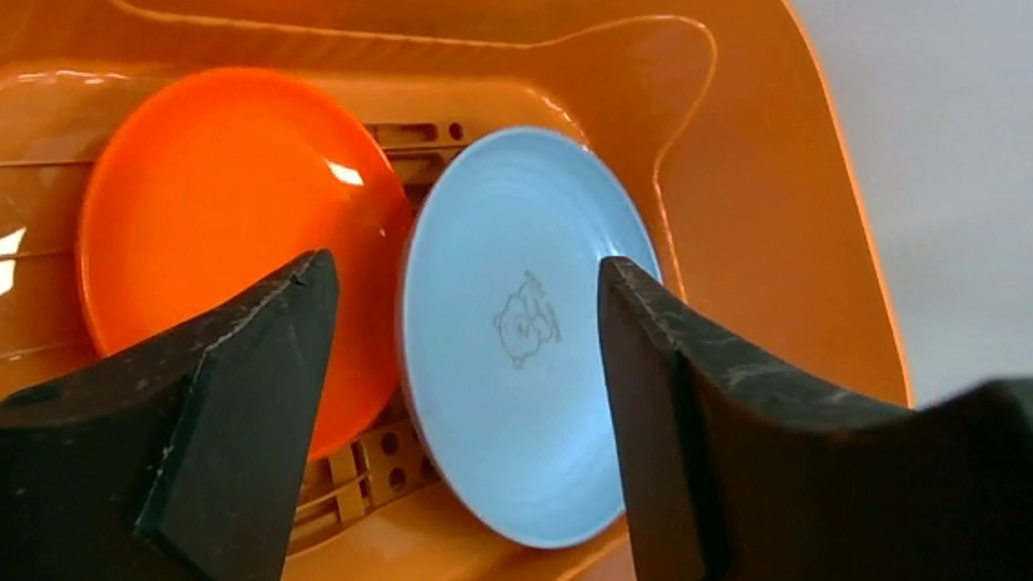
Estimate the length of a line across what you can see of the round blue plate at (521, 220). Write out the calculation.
Actual size: about 18.9 cm
Opposite edges: (492, 526), (553, 133)
Size in the image = sqrt((553 - 492)^2 + (526 - 133)^2) = 398 px
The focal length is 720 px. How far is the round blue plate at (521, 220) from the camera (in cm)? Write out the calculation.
Distance from the camera = focal length * actual size / size in the image = 720 * 18.9 / 398 = 34.2 cm
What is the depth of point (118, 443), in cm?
6.7
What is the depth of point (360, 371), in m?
0.290
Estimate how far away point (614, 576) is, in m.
0.301
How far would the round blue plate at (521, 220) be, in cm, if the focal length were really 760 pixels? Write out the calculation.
Distance from the camera = focal length * actual size / size in the image = 760 * 18.9 / 398 = 36.1 cm
